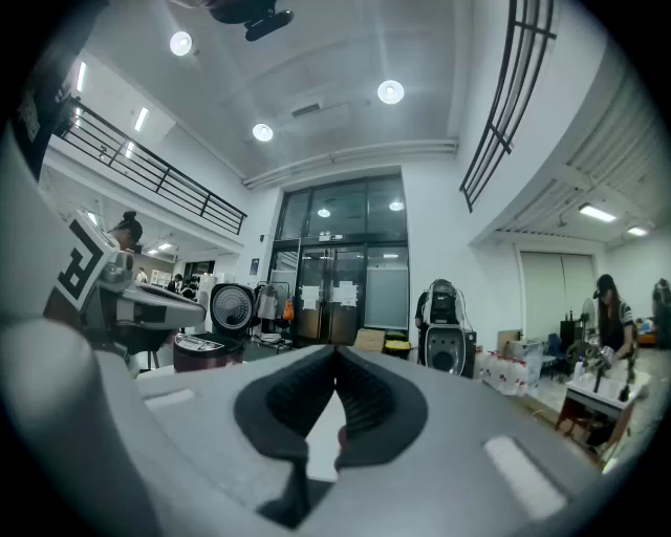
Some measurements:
closer: the spot at pixel (361,256) or the cooker at pixel (207,351): the cooker at pixel (207,351)
sensor-to-spot at pixel (215,242) distance: 349 cm
the spot at pixel (258,351) camera range: 279 cm
the spot at pixel (244,236) distance to camera: 437 cm
the cooker at pixel (207,351)–the spot at pixel (258,351) distance: 297 cm
measured distance the spot at pixel (361,256) to the spot at pixel (316,303): 146 cm
the spot at pixel (325,148) farther than the spot at pixel (440,234) by: 79 cm
